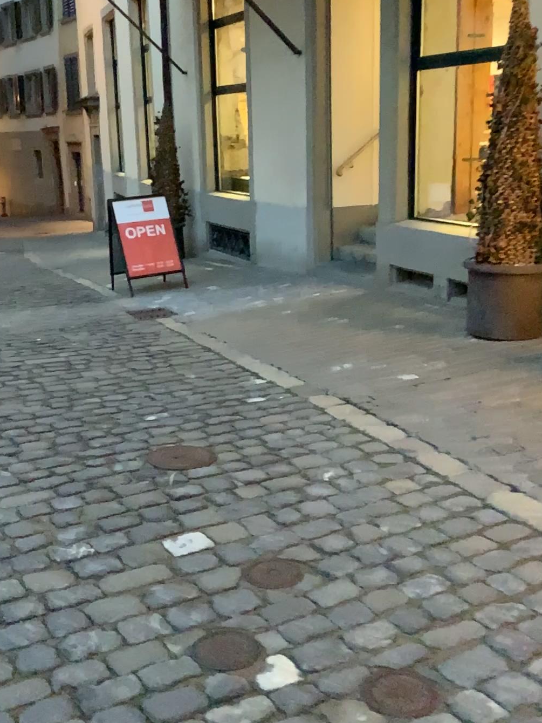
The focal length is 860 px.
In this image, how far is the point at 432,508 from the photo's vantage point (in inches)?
128

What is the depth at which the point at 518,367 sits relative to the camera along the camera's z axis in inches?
195

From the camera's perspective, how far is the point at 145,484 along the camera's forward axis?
351 centimetres

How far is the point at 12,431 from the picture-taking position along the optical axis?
4.15 m

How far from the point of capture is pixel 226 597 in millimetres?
2656

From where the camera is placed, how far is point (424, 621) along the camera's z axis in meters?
2.51

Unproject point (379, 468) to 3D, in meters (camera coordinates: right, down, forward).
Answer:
(0.46, 0.45, 3.66)

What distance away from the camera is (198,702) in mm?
2163

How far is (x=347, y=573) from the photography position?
2.79m

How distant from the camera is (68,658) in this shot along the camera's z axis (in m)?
2.35

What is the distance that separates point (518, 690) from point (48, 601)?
1356 millimetres

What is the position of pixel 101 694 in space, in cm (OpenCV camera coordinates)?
(-42, 82, 220)

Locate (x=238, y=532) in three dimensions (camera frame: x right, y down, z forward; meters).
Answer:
(-0.11, 0.60, 3.09)
